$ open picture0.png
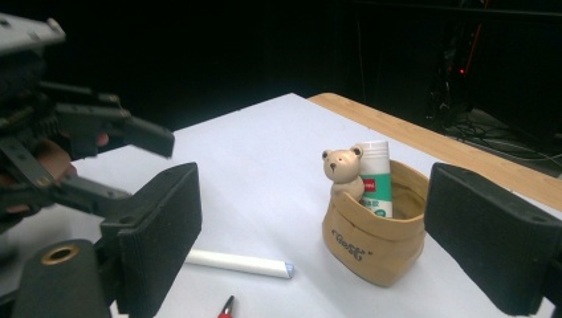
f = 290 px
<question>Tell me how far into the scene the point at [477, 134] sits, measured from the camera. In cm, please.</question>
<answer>174.5cm</answer>
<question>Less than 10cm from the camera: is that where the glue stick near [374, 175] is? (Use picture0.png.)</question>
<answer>no</answer>
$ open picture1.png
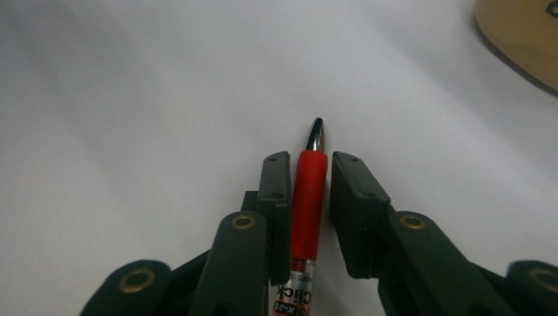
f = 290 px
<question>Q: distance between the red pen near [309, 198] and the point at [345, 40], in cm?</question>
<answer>8.8cm</answer>
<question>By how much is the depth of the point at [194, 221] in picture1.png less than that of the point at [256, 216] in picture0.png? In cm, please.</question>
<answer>19.8cm</answer>
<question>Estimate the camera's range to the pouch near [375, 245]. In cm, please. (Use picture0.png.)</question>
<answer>20.7cm</answer>
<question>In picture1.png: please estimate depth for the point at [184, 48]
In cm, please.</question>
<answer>13.8cm</answer>
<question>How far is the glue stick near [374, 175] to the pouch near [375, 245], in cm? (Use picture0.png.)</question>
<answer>5.2cm</answer>
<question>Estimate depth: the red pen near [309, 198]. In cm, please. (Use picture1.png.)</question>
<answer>9.2cm</answer>
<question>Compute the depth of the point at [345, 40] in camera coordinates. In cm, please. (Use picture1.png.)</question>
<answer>14.0cm</answer>
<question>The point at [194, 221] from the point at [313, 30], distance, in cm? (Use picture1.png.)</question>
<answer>10.6cm</answer>
